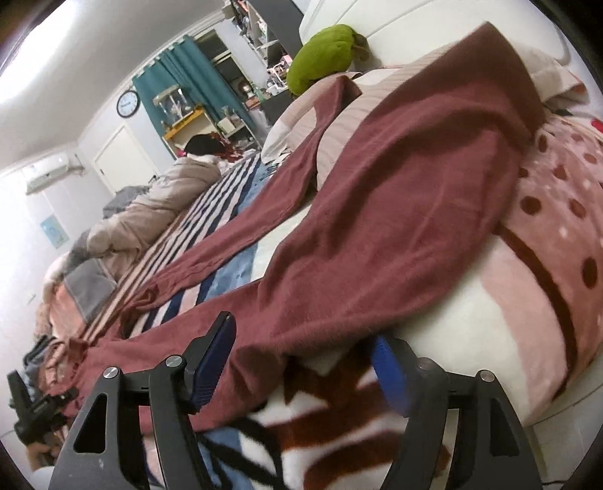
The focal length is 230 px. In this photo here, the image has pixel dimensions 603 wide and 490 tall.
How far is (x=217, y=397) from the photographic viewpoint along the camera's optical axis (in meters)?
0.12

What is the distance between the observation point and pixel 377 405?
8.8 cm

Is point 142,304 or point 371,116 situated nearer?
point 371,116

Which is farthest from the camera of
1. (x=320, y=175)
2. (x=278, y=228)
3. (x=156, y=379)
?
(x=278, y=228)

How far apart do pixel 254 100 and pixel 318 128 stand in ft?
9.35

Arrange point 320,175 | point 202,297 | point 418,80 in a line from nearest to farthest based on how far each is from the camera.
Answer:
point 418,80 < point 320,175 < point 202,297

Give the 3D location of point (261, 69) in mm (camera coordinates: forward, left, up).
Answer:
(2195, 433, 2359)

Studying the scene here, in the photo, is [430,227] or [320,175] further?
[320,175]

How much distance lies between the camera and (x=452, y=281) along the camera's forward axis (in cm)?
9.9

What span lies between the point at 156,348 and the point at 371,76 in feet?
2.48

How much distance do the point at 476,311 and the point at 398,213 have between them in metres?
0.07

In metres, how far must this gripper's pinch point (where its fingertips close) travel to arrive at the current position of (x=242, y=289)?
0.09

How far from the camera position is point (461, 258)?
97mm

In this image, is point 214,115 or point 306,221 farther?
point 214,115

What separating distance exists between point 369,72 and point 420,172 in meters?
0.68

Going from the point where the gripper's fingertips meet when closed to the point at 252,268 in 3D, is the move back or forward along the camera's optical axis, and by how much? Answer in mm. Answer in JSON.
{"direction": "forward", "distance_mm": 119}

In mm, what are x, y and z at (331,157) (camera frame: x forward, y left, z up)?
(199, -33, 91)

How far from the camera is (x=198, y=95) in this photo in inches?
85.48

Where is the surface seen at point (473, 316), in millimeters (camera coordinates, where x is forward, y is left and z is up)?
(85, -85, -29)

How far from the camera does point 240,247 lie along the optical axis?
1.001 ft

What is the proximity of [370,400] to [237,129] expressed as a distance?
9.508ft

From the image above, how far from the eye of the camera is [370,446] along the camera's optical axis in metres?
0.07

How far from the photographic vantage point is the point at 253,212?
353 mm

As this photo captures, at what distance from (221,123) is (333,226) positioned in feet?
9.39

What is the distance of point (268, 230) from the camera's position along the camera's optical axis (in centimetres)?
29.7

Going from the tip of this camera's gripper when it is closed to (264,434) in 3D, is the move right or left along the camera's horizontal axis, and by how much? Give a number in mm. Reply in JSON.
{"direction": "left", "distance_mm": 19}

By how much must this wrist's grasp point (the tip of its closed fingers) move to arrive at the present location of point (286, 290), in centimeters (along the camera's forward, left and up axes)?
(1.9, 0.7, 1.5)
